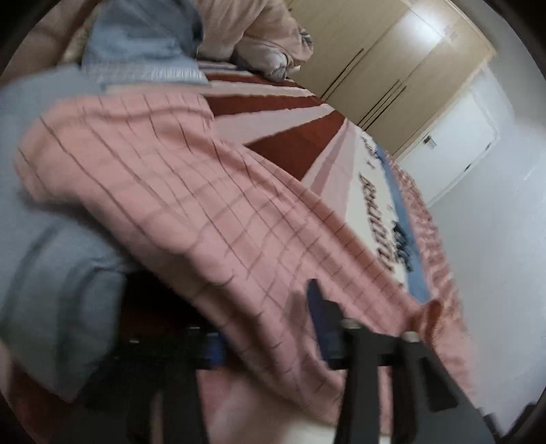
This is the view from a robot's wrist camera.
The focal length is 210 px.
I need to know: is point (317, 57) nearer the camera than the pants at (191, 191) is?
no
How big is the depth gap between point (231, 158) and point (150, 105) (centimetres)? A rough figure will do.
5
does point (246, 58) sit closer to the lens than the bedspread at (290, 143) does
no
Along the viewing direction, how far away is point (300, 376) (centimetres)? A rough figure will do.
9
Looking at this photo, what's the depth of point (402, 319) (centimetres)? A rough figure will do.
19
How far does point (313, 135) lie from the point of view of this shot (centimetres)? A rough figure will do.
42
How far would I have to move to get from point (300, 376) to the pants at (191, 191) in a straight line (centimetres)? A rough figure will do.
10
